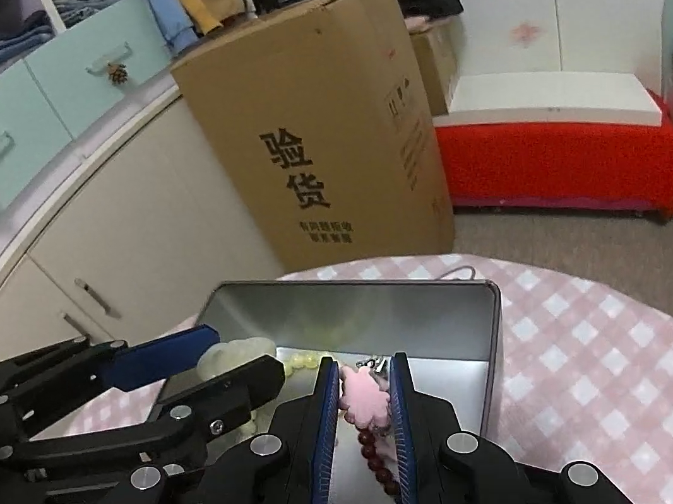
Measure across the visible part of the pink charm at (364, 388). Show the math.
Real size: about 2.0 cm
Edge pixels: (364, 367), (364, 429)
Size in the image = 429 - 367 = 62 px
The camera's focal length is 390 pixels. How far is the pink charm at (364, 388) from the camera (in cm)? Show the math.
Depth = focal length * real size / size in the image = 390 * 2.0 / 62 = 12.6 cm
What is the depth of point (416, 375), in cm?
20.4
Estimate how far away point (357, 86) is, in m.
0.650
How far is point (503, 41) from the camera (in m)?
1.076
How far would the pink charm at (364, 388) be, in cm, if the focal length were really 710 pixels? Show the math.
Depth = focal length * real size / size in the image = 710 * 2.0 / 62 = 22.9 cm
